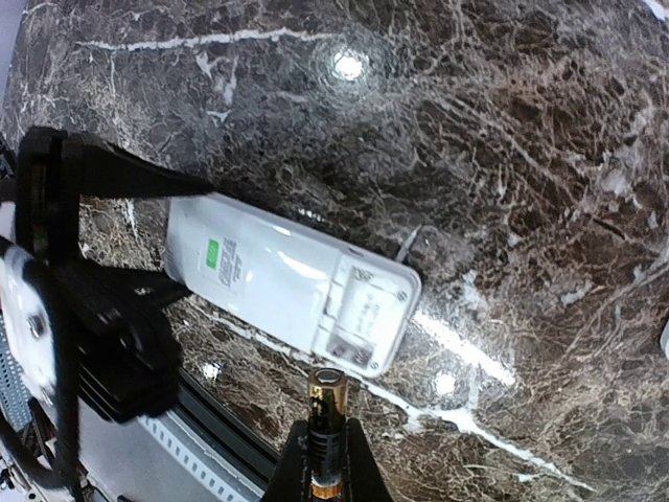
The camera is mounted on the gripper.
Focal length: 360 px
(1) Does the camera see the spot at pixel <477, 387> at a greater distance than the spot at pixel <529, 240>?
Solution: Yes.
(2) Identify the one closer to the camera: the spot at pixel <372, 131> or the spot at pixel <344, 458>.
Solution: The spot at pixel <344, 458>.
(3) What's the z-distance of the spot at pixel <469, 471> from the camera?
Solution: 16.3 cm.
